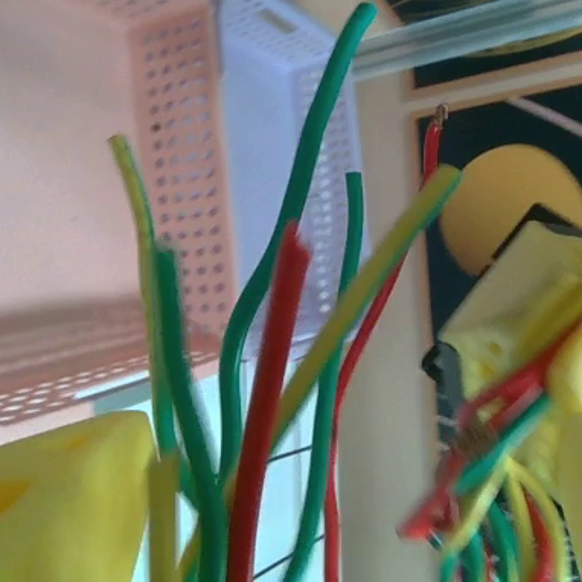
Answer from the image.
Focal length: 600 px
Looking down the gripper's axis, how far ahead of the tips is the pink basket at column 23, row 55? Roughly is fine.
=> approx. 34 cm
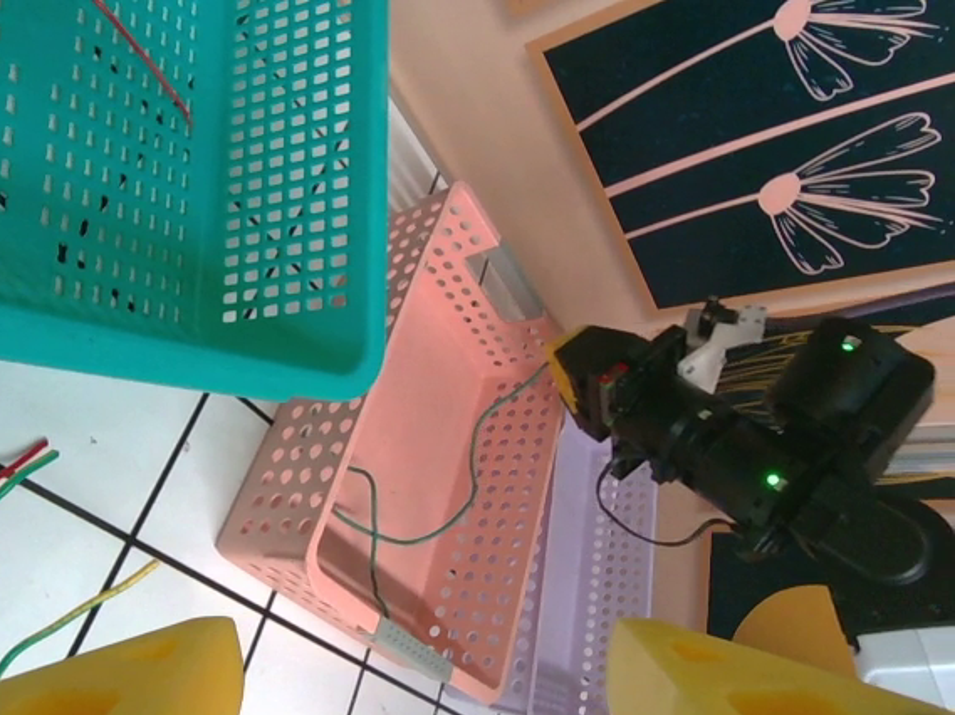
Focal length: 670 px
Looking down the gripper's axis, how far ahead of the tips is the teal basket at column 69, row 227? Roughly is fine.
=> approx. 25 cm
